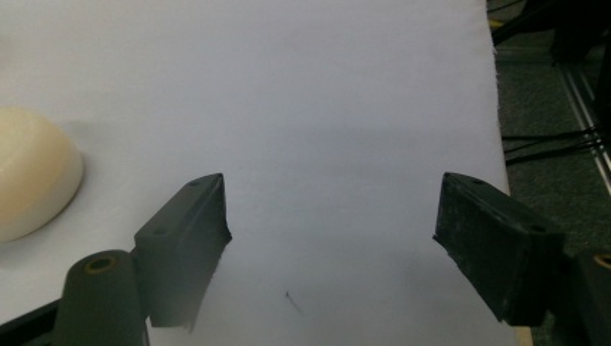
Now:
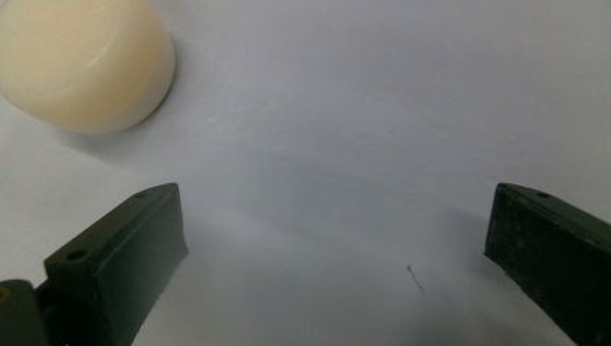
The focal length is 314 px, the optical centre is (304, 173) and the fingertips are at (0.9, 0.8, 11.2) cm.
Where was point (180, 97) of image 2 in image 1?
[85, 198]
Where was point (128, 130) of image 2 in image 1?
[28, 235]
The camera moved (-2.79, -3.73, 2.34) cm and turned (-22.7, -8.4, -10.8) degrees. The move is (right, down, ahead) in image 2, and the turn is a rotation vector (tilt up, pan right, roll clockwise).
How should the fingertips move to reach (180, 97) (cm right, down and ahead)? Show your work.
In image 1: (85, 198)
Lens distortion: small
Corrected for the turn = (85, 198) rotated by (22.7, 8.4, 10.8) degrees = (146, 36)
Disparity in y = 36 - 97 = -61 px
Pixels from centre = 36 - 173 = -137 px
Depth = (focal length * move down - pixels from centre * move ahead) / disparity = (314 * (-3.73) - (-137) * 2.34) / (-61) = (-1171.22 - (-320.58)) / (-61) = -850.64 / (-61) = 13.9 cm
Right of the camera = (x - centre x) * depth / focal length = (180 - 304) * 13.9 / 314 = -5.5 cm
Down from the camera = (y - centre y) * depth / focal length = (97 - 173) * 13.9 / 314 = -3.4 cm
From the fingertips = (right, down, depth) - fingertips = (-5.5, -3.4, 13.9) - (0.9, 0.8, 11.2) = (-6.4, -4.2, 2.7) cm
Between the fingers? no
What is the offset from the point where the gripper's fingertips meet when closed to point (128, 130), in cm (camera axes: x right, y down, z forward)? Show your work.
In image 1: (28, 235)
Lens distortion: small
Corrected for the turn = (28, 235) rotated by (22.7, 8.4, 10.8) degrees = (99, 64)
Disparity in y = 64 - 130 = -66 px
Pixels from centre = 64 - 173 = -109 px
Depth = (focal length * move down - pixels from centre * move ahead) / disparity = (314 * (-3.73) - (-109) * 2.34) / (-66) = (-1171.22 - (-255.06)) / (-66) = -916.16 / (-66) = 13.9 cm
Right of the camera = (x - centre x) * depth / focal length = (128 - 304) * 13.9 / 314 = -7.8 cm
Down from the camera = (y - centre y) * depth / focal length = (130 - 173) * 13.9 / 314 = -1.9 cm
From the fingertips = (right, down, depth) - fingertips = (-7.8, -1.9, 13.9) - (0.9, 0.8, 11.2) = (-8.7, -2.7, 2.7) cm
Between the fingers? no
